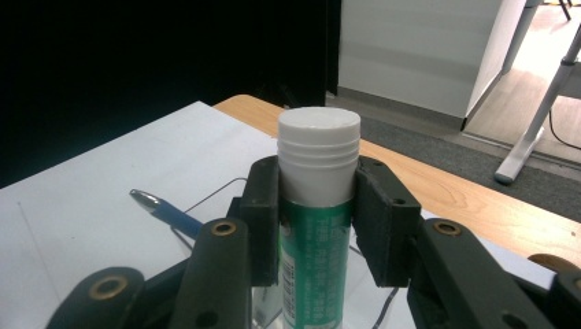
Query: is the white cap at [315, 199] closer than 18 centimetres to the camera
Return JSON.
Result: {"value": true}
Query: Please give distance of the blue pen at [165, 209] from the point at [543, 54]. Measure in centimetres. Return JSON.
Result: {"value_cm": 291.4}
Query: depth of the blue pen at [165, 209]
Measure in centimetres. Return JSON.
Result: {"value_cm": 17.5}
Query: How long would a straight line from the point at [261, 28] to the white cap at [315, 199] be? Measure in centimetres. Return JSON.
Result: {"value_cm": 138.8}
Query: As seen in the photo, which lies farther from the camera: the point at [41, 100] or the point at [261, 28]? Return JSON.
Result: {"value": "point at [261, 28]"}
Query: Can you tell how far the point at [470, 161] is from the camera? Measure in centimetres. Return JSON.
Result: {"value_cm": 131.1}
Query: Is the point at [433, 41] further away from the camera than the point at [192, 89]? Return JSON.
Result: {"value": true}
